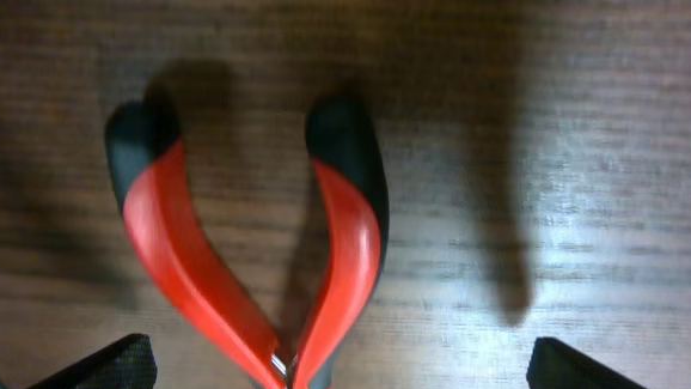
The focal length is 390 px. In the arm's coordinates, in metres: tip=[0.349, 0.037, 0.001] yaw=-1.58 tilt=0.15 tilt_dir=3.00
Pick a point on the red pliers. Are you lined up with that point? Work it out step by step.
Red pliers: at (196, 281)
Spot straight below the gripper: (340, 356)
Error right in the image ≈ -0.030 m
Error up in the image ≈ 0.025 m
Image right, in the arm's axes = (cos(yaw), sin(yaw)) = (cos(-1.58), sin(-1.58)) = (-0.009, -1.000)
Image up, in the arm's axes = (-sin(yaw), cos(yaw)) = (1.000, -0.009)
Move = error right · image right + error up · image up = -0.030 · (-0.009, -1.000) + 0.025 · (1.000, -0.009) = (0.025, 0.030) m
Goal = tip + move = (0.349, 0.037) + (0.025, 0.030) = (0.374, 0.067) m
Distance to move = √(0.025² + 0.030²) = 0.039 m
Lined up (within 0.02 m)? 0.039 ≥ 0.02, so no
